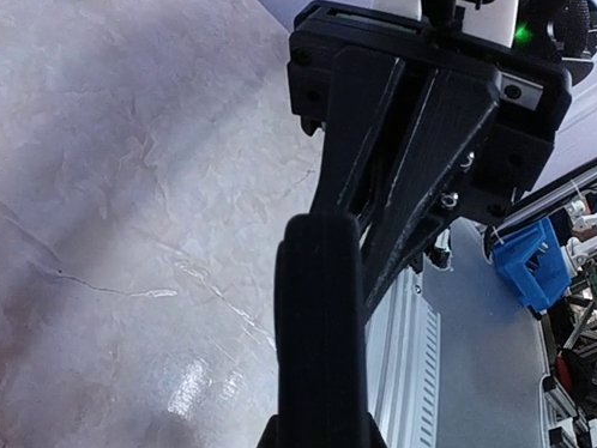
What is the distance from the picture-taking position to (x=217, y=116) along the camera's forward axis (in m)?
0.349

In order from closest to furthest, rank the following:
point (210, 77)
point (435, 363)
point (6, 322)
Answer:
point (6, 322), point (210, 77), point (435, 363)

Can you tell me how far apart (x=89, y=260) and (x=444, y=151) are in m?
0.183

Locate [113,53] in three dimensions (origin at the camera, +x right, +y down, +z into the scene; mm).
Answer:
(-144, -131, 289)

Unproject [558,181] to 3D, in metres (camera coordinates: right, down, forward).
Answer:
(0.473, -0.077, 0.671)

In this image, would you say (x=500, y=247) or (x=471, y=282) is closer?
(x=471, y=282)

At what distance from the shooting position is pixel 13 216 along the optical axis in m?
0.182

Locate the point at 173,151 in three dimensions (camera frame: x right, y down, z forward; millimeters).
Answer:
(-89, -51, 289)

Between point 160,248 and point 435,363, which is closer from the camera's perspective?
point 160,248

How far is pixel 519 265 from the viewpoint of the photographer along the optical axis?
69.4 centimetres

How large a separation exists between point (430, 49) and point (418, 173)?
4.4 cm

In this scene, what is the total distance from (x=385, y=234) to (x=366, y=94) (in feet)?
0.139

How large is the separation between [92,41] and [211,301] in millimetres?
214

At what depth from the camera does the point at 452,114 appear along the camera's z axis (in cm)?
11.0

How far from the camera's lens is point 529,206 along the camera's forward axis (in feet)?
2.316

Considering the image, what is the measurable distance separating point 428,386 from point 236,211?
24.8 centimetres

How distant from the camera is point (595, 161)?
0.625m

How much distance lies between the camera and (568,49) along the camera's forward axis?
0.183 metres

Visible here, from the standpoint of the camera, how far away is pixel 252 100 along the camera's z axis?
40.2 cm

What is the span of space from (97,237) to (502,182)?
0.658ft

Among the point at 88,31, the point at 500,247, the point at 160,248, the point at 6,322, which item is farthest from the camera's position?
the point at 500,247

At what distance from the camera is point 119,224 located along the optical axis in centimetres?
23.0

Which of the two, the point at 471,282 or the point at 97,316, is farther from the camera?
the point at 471,282
